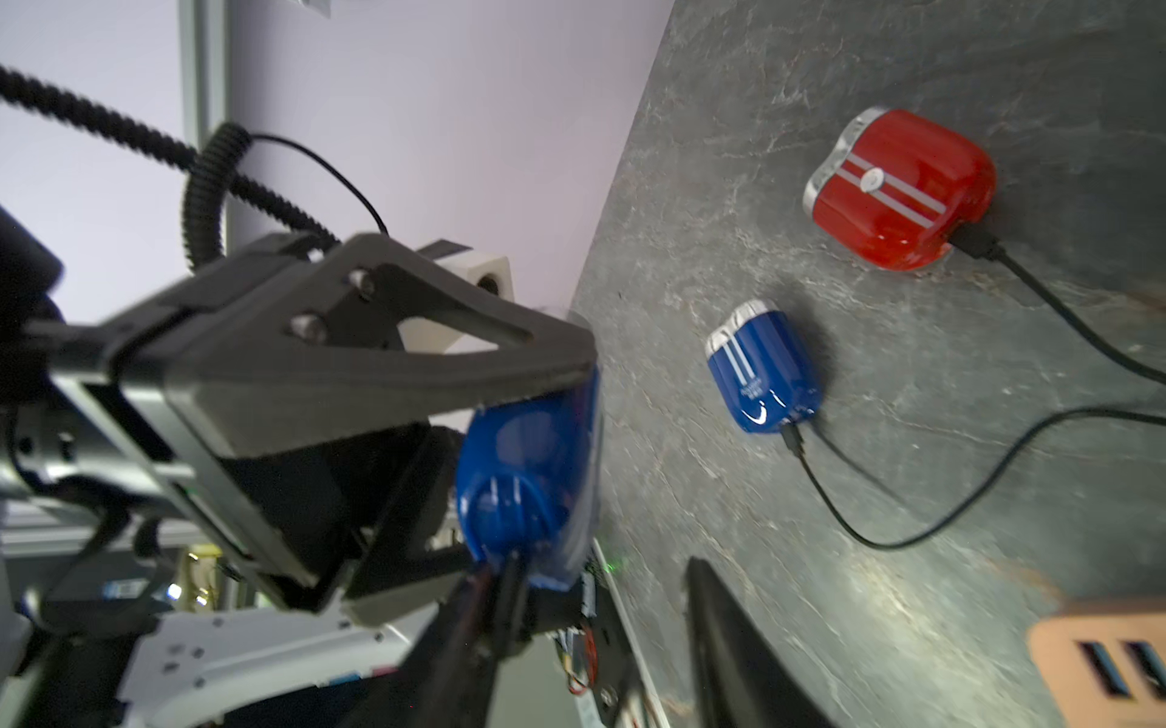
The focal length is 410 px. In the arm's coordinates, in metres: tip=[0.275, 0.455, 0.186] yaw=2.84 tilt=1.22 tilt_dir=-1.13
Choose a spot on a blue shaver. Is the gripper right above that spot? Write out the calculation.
Blue shaver: pixel (755, 350)
Spot straight below the gripper: (588, 586)
Gap right in the picture ≈ -0.057 m, ignoring height (the point only appears right of the landing spot because of the viewpoint)
Gap up in the picture ≈ 0.091 m
Picture right, in the arm's axes = (cos(yaw), sin(yaw)) = (cos(2.84), sin(2.84)) = (-0.955, 0.297)
Picture up, in the arm's axes = (-sin(yaw), cos(yaw)) = (-0.297, -0.955)
Move = gap right · picture right + gap up · picture up = -0.057 · (-0.955, 0.297) + 0.091 · (-0.297, -0.955) = (0.027, -0.104) m
Target = tip + move = (0.275, 0.455) + (0.027, -0.104) = (0.302, 0.351) m
Distance to move = √(0.027² + (-0.104)²) = 0.107 m
Lined up (within 0.02 m)? 0.107 ≥ 0.02, so no
